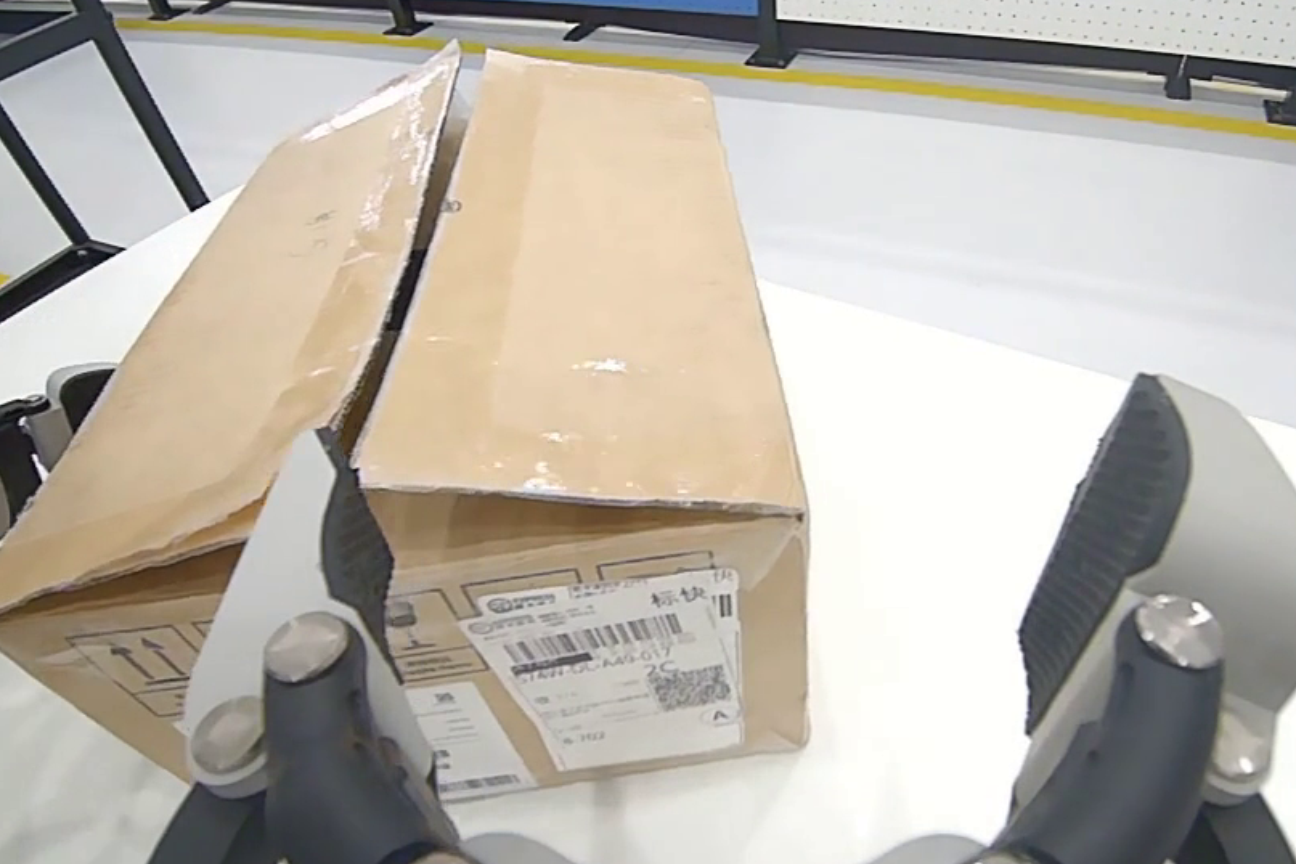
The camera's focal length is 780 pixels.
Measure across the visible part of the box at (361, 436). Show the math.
True size ≈ 23.5 cm
Opposite edges: (46, 485), (776, 374)
Apparent size = √((776 - 46)² + (485 - 374)²) = 738 px
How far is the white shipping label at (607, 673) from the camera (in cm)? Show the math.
True size ≈ 7.7 cm
Opposite edges: (504, 685), (738, 658)
Apparent size = √((738 - 504)² + (685 - 658)²) = 236 px
Depth = focal length × true size / apparent size = 780 × 7.7 / 236 = 25.4 cm
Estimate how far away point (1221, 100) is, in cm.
206.3
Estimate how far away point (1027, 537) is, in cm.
38.9
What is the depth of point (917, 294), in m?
1.47
